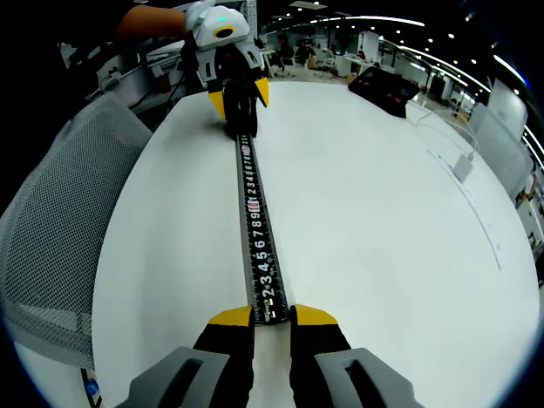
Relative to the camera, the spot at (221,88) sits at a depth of 23.5 cm.
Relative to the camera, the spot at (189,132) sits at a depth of 29.3 cm.
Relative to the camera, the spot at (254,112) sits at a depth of 25.5 cm.
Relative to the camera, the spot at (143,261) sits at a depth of 14.4 cm.
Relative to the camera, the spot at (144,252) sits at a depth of 15.0 cm.
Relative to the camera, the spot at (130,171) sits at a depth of 27.3 cm.
